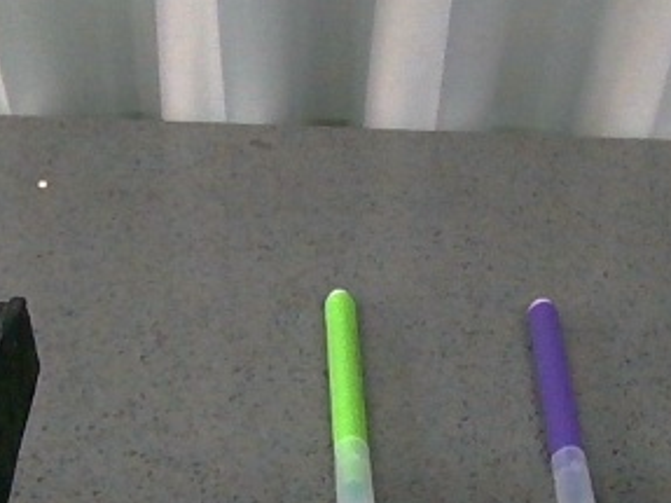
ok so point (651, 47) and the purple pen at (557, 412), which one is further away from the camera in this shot point (651, 47)
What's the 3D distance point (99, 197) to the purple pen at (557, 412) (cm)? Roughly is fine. 31
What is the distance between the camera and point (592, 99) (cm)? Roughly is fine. 68
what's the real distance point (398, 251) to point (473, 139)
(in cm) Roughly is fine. 15
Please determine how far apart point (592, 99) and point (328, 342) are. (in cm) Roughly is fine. 32
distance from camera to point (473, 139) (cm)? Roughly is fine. 67
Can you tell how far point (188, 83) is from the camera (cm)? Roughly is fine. 64
